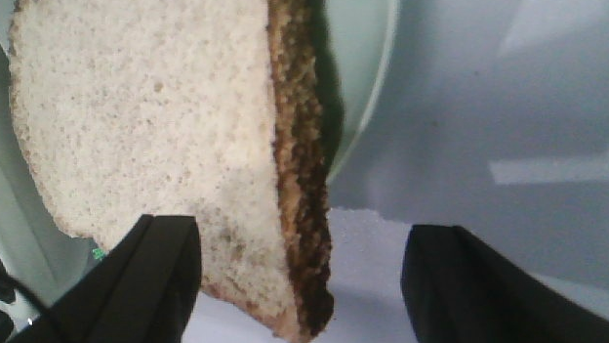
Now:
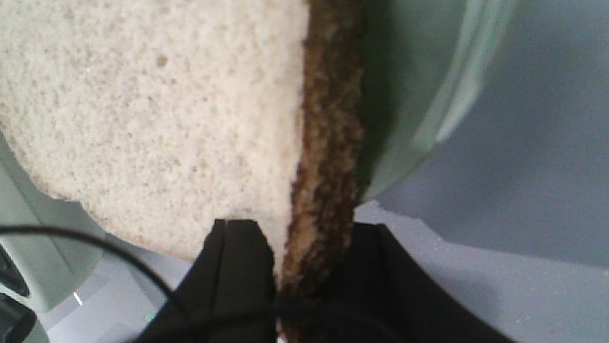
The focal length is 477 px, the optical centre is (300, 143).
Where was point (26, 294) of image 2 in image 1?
[11, 301]
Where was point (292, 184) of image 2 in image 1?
moved
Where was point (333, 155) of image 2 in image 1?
moved
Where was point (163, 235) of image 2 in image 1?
hidden
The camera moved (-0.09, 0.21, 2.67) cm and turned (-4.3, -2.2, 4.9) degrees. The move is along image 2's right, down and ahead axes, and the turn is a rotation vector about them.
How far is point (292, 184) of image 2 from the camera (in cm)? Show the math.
Same point in image 1: it moved, so can't triangulate
Estimated depth: about 8.4 cm
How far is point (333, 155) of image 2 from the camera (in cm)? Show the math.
Same point in image 1: it moved, so can't triangulate
Estimated depth: about 8.2 cm
